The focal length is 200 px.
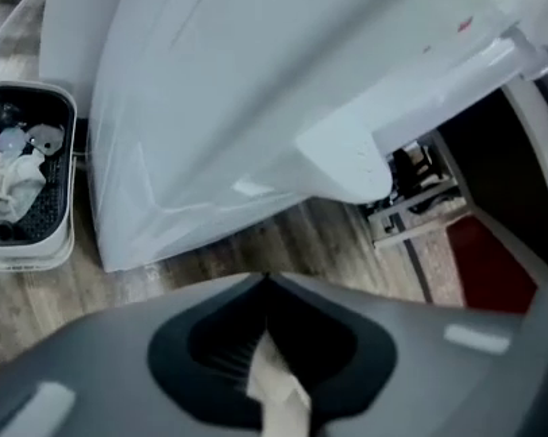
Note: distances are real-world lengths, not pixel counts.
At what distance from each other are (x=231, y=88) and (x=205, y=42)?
0.112ft

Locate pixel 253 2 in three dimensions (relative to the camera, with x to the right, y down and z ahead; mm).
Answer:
(-10, -118, 73)

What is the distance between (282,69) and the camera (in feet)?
0.280

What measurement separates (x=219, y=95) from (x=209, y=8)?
5.7 cm

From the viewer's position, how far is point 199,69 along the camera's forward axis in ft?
0.279

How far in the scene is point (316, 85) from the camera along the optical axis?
0.088 m

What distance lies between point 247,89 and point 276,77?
0.016 meters

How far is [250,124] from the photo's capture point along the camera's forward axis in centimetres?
9.3

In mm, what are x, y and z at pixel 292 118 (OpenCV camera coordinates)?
(10, -50, 94)

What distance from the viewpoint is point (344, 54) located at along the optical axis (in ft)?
0.277

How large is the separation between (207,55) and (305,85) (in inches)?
2.21

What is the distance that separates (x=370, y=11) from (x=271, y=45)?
6.9 centimetres

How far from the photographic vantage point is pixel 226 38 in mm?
79

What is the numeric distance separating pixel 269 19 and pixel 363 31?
0.055 meters

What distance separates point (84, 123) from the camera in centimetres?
26.8

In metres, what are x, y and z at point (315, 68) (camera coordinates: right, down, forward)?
(0.023, -0.076, 0.086)

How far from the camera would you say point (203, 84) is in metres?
0.087

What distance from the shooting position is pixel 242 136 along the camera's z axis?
97 mm
